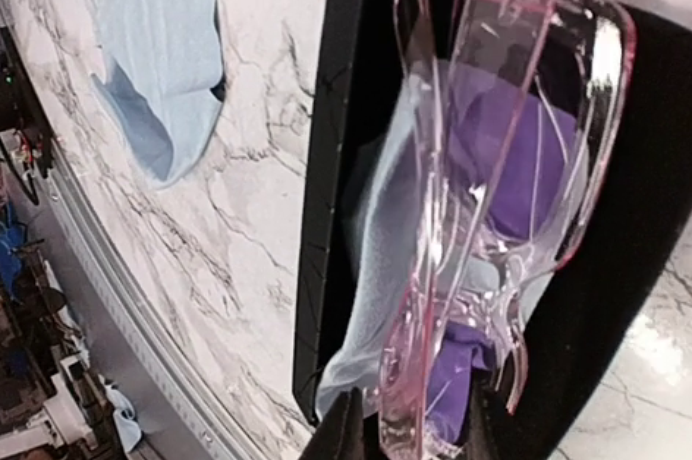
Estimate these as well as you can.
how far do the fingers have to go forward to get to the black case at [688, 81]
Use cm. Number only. 2.5
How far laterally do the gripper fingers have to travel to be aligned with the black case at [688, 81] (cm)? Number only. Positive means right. +5.4
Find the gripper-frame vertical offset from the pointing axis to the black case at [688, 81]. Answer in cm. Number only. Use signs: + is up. +6.2
